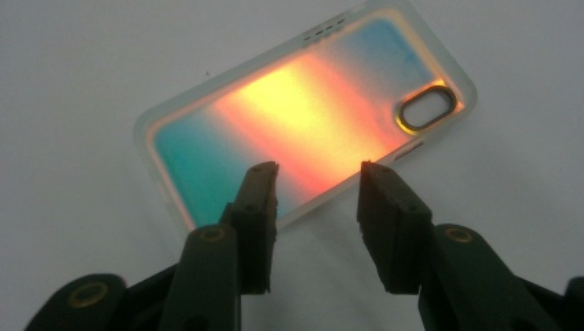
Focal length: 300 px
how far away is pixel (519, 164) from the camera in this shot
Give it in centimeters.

14.7 cm

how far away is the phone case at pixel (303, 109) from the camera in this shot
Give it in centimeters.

14.7 cm

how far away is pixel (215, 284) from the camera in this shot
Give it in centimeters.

5.4 cm

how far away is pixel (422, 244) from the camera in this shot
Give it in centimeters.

7.2 cm

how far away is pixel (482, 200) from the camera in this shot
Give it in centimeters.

14.3 cm

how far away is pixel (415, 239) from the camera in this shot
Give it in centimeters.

7.1 cm

